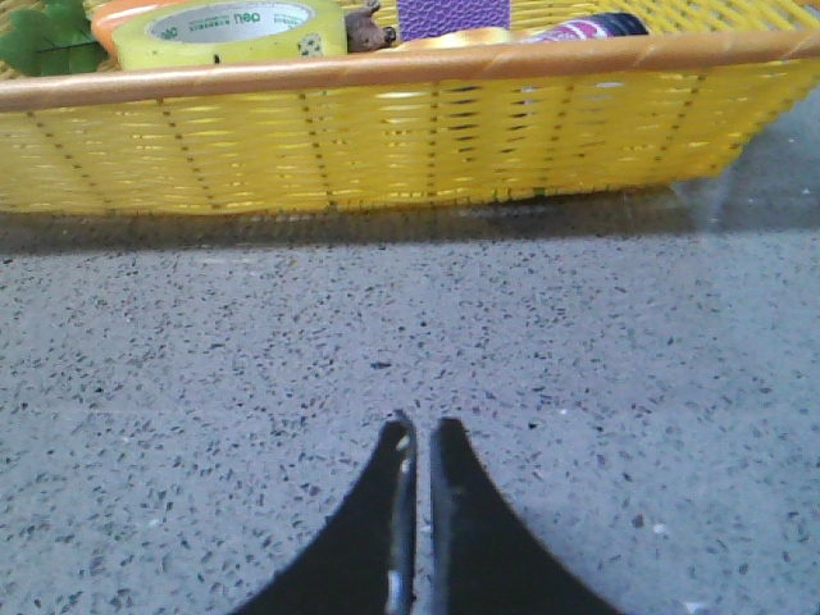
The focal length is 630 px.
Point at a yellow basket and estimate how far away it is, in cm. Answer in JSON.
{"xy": [500, 122], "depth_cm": 20.7}
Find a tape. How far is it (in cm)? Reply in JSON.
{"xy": [197, 31], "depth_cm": 34.1}
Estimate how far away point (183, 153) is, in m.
0.220
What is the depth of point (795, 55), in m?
0.181
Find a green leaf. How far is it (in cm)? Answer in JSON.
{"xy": [49, 41], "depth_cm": 37.6}
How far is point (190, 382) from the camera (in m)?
0.192
